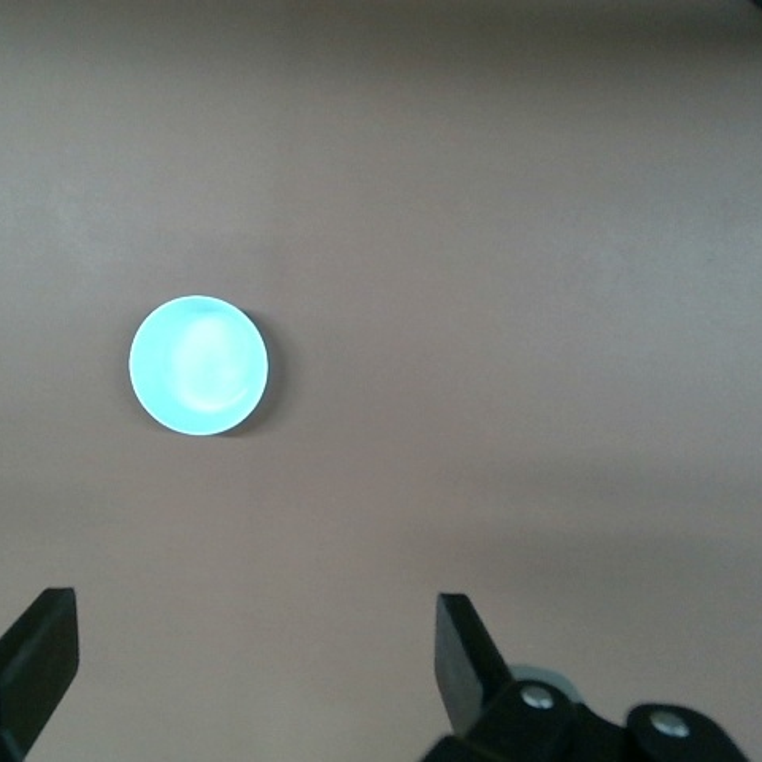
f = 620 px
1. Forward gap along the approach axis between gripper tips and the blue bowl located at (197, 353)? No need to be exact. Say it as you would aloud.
forty-one centimetres
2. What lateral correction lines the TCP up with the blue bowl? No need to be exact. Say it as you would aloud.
eight centimetres to the left
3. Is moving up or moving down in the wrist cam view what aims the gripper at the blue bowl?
up
